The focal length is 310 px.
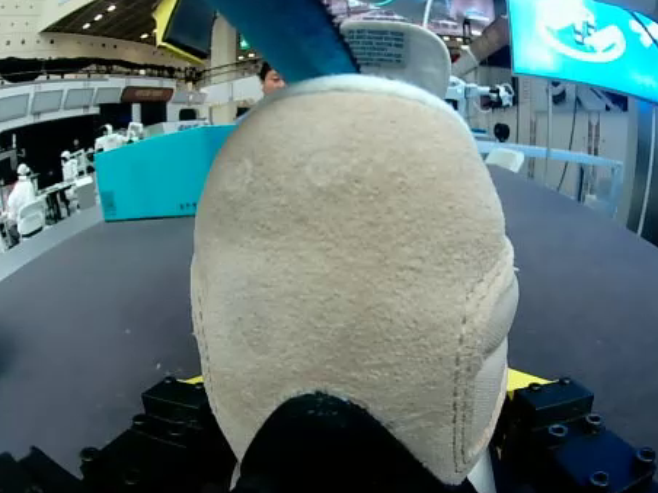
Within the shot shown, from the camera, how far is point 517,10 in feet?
3.12

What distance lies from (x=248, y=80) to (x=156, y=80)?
228.0 cm

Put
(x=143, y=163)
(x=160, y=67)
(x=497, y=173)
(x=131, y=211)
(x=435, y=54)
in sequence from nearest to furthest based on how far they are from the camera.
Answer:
(x=435, y=54), (x=143, y=163), (x=131, y=211), (x=497, y=173), (x=160, y=67)

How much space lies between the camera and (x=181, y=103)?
6164mm

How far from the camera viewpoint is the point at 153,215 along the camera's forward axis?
484 millimetres

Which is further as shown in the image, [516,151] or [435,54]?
[516,151]

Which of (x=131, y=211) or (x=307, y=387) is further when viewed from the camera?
(x=131, y=211)

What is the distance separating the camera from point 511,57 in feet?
3.54

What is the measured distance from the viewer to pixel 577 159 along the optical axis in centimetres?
177.5

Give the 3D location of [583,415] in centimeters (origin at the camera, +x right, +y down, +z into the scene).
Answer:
(6.4, 4.4, 5.0)

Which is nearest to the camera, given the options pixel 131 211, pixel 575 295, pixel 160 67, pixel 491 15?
pixel 575 295

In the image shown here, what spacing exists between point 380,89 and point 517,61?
158.5cm

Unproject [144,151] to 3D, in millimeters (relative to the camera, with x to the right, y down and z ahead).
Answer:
(-319, -158, 440)

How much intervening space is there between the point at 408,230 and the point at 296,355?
0.098ft

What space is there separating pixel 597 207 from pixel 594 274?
2827 mm

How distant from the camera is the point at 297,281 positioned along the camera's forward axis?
5.4cm

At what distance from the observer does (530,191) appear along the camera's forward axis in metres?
0.53

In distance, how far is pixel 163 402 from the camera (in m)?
0.07

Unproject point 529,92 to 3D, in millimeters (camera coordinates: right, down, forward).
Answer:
(3070, -2492, 3660)

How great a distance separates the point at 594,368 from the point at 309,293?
16.8cm

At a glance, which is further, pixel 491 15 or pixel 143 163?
pixel 491 15

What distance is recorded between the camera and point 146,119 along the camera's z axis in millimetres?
5696

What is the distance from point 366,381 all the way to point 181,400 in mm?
53
